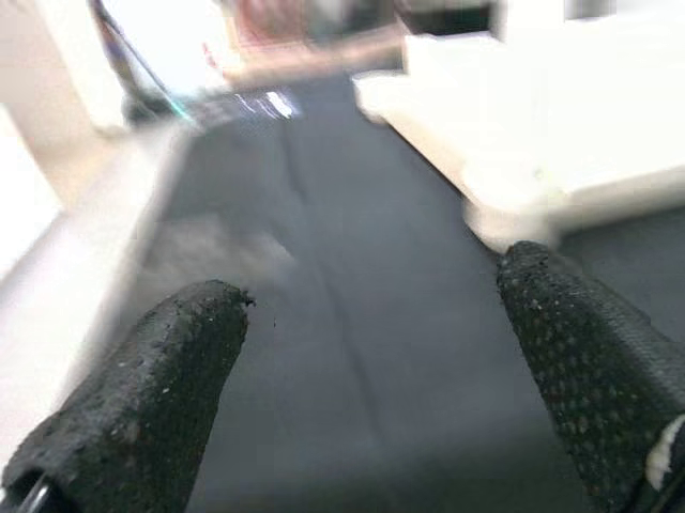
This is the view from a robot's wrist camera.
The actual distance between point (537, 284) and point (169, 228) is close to 15 in.
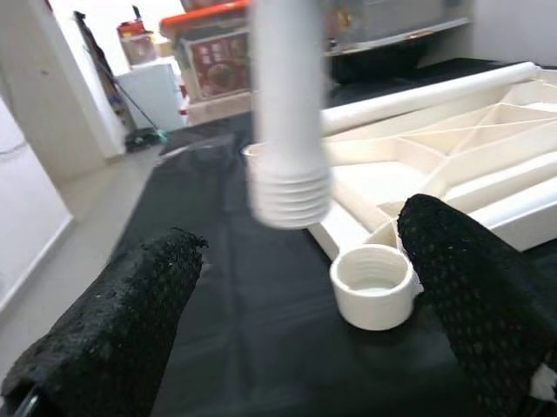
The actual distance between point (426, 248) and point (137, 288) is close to 3 in.
